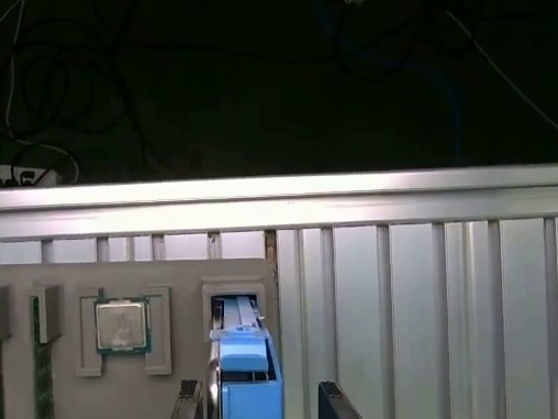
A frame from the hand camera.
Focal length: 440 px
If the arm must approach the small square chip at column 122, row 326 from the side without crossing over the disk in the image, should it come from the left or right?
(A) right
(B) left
B
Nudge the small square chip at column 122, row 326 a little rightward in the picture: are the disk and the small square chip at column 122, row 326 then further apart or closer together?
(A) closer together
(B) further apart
A
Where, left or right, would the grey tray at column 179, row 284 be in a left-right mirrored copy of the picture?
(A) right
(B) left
A
